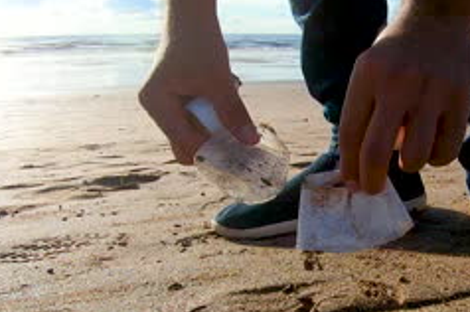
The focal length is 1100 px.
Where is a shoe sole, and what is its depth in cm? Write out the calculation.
Location: (291, 226)
Endpoints: (218, 234), (425, 204)
Apparent size = √((425 - 218)² + (234 - 204)²) = 209 px
Actual size ≈ 25.5 cm
Distance from the camera = focal length · actual size / apparent size = 1100 · 25.5 / 209 = 134.2 cm
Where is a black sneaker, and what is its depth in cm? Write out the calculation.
Location: (289, 202)
Endpoints: (214, 224), (419, 174)
Apparent size = √((419 - 214)² + (224 - 174)²) = 211 px
Actual size ≈ 24.5 cm
Distance from the camera = focal length · actual size / apparent size = 1100 · 24.5 / 211 = 127.7 cm
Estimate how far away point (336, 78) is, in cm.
132.4
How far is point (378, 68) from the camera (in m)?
0.77
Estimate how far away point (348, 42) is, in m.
1.31
